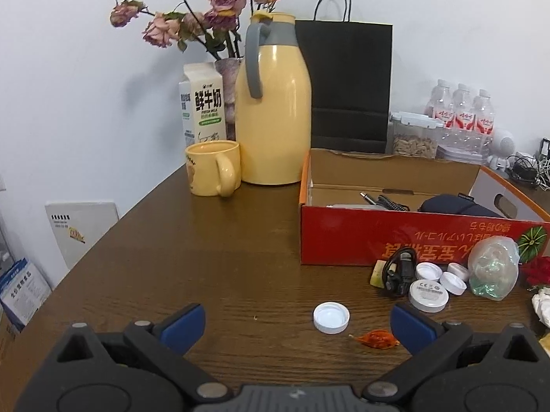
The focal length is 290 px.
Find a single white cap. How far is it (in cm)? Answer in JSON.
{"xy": [332, 317], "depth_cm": 23.5}
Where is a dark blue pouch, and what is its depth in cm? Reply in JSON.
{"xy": [454, 206], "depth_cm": 35.8}
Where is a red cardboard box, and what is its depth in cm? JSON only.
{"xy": [421, 240], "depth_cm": 28.5}
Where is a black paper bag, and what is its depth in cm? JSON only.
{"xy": [348, 87], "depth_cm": 55.3}
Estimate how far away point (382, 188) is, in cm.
49.8
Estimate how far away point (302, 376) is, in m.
0.195
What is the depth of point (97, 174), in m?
0.796
